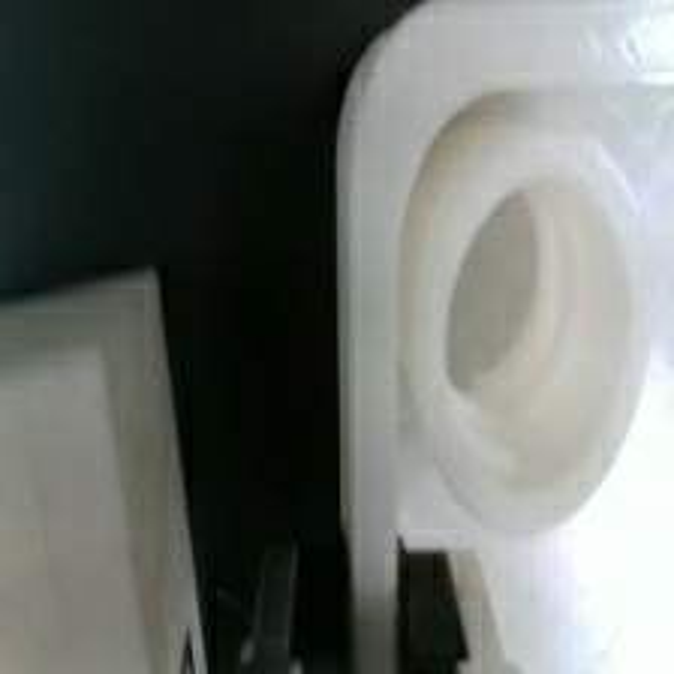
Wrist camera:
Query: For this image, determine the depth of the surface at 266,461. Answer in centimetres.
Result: 10
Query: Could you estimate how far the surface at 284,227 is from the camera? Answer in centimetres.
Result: 9
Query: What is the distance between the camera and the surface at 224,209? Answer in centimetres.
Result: 9
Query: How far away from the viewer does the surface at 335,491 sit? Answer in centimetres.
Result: 10
